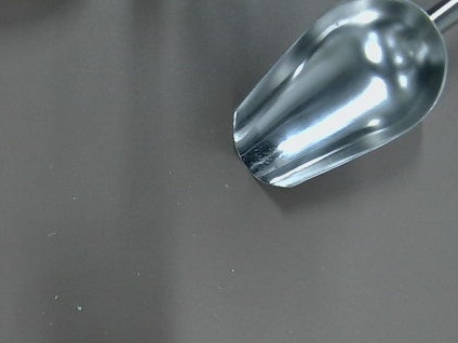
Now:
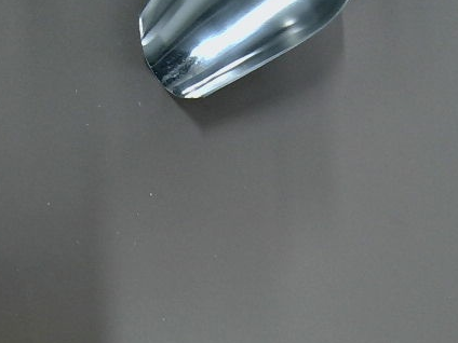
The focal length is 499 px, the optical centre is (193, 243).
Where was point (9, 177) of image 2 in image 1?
[104, 247]
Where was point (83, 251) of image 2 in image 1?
[167, 319]
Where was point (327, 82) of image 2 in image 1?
[405, 175]
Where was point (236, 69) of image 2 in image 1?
[319, 163]
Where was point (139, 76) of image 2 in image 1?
[228, 161]
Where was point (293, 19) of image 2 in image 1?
[377, 120]
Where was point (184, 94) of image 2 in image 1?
[271, 183]
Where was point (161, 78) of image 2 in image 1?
[250, 165]
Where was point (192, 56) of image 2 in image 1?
[280, 148]
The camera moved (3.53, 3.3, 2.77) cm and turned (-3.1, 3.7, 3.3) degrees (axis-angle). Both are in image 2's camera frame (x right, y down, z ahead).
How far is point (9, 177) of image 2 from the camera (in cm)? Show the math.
Same point in image 1: (104, 247)
Lens distortion: small
Corrected for the turn = (104, 247) rotated by (3.1, -3.7, -3.3) degrees = (70, 226)
Parallax in x = 70 − 9 = 61 px
Pixels from centre = 70 − 193 = -123 px
Depth = (focal length × move right − pixels from centre × move ahead) / parallax = (499 × 3.53 − (-123) × 2.77) / 61 = (1761.47 − (-340.71)) / 61 = 2102.18 / 61 = 34.5 cm
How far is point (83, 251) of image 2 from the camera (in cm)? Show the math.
Same point in image 1: (167, 319)
Lens distortion: small
Corrected for the turn = (167, 319) rotated by (3.1, -3.7, -3.3) degrees = (138, 294)
Parallax in x = 138 − 83 = 55 px
Pixels from centre = 138 − 193 = -55 px
Depth = (focal length × move right − pixels from centre × move ahead) / parallax = (499 × 3.53 − (-55) × 2.77) / 55 = (1761.47 − (-152.35)) / 55 = 1913.82 / 55 = 34.8 cm
